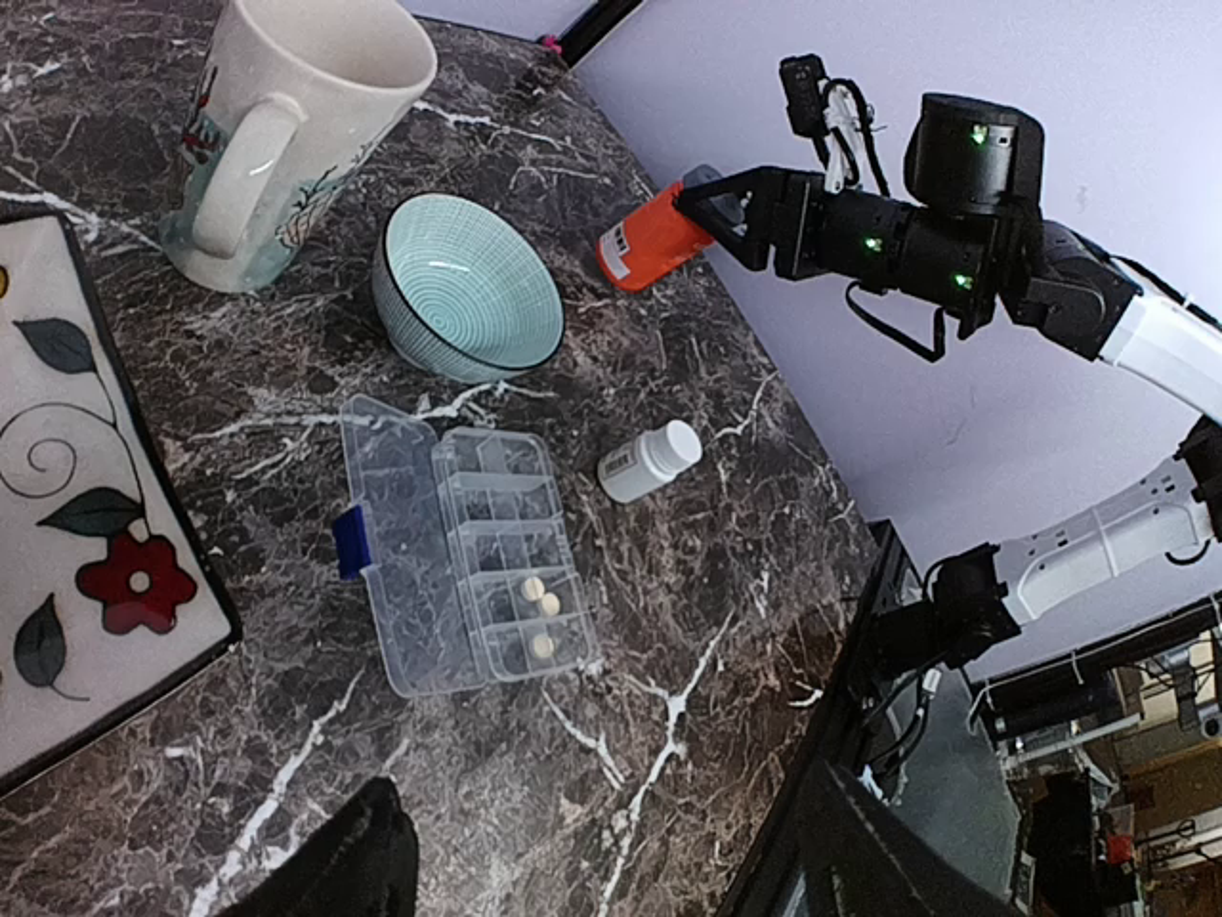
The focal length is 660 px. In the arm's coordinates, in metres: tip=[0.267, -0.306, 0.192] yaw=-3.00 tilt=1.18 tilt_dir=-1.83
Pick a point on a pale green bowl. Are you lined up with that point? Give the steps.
Pale green bowl: at (464, 291)
Spot straight below the gripper: (276, 810)
Error right in the image ≈ 0.036 m
Error up in the image ≈ 0.275 m
Image right, in the arm's axes = (cos(yaw), sin(yaw)) = (cos(-3.00), sin(-3.00)) = (-0.990, -0.141)
Image up, in the arm's axes = (-sin(yaw), cos(yaw)) = (0.141, -0.990)
Move = error right · image right + error up · image up = 0.036 · (-0.990, -0.141) + 0.275 · (0.141, -0.990) = (0.003, -0.277) m
Goal = tip + move = (0.267, -0.306) + (0.003, -0.277) = (0.270, -0.583) m
Distance to move = √(0.003² + (-0.277)²) = 0.277 m
Lined up (within 0.02 m)? 0.277 ≥ 0.02, so no
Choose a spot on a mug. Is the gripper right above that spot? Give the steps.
Mug: at (308, 81)
Spot straight below the gripper: (276, 810)
Error right in the image ≈ -0.092 m, after correcting for the viewing angle (in raw pixels, the point is right of the landing spot)
Error up in the image ≈ 0.200 m
Image right, in the arm's axes = (cos(yaw), sin(yaw)) = (cos(-3.00), sin(-3.00)) = (-0.990, -0.141)
Image up, in the arm's axes = (-sin(yaw), cos(yaw)) = (0.141, -0.990)
Move = error right · image right + error up · image up = -0.092 · (-0.990, -0.141) + 0.200 · (0.141, -0.990) = (0.119, -0.185) m
Goal = tip + move = (0.267, -0.306) + (0.119, -0.185) = (0.386, -0.491) m
Distance to move = √(0.119² + (-0.185)²) = 0.220 m
Lined up (within 0.02 m)? 0.220 ≥ 0.02, so no
